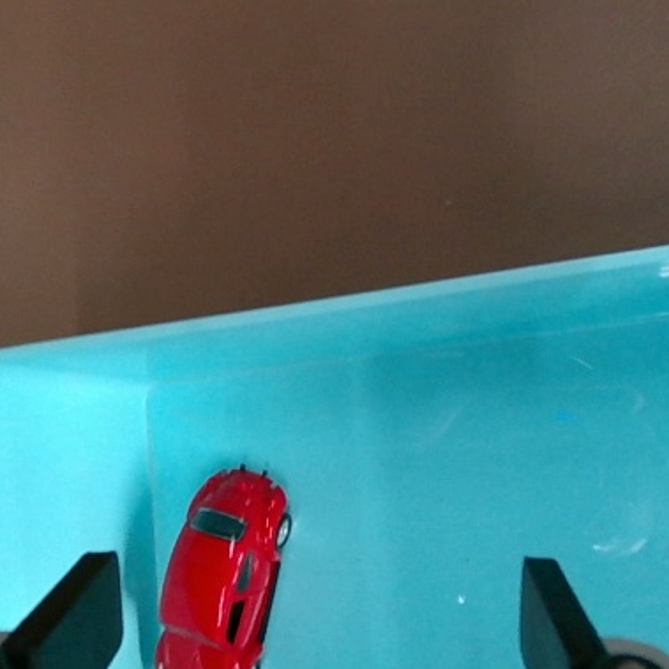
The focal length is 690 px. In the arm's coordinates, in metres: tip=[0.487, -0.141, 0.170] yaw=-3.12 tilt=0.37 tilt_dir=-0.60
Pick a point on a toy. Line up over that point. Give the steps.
Toy: pixel (219, 581)
Going straight down, the gripper lands at: (432, 497)
Error right in the picture ≈ -0.075 m
Error up in the picture ≈ -0.028 m
Picture right, in the arm's axes = (cos(yaw), sin(yaw)) = (cos(-3.12), sin(-3.12)) = (-1.000, -0.022)
Picture up, in the arm's axes = (-sin(yaw), cos(yaw)) = (0.022, -1.000)
Move = error right × picture right + error up × picture up = -0.075 × (-1.000, -0.022) + (-0.028) × (0.022, -1.000) = (0.074, 0.030) m
Goal = tip + move = (0.487, -0.141) + (0.074, 0.030) = (0.561, -0.111) m
Length of the move = √(0.074² + 0.030²) = 0.080 m
Already lined up (within 0.02 m)? 0.080 ≥ 0.02, so no
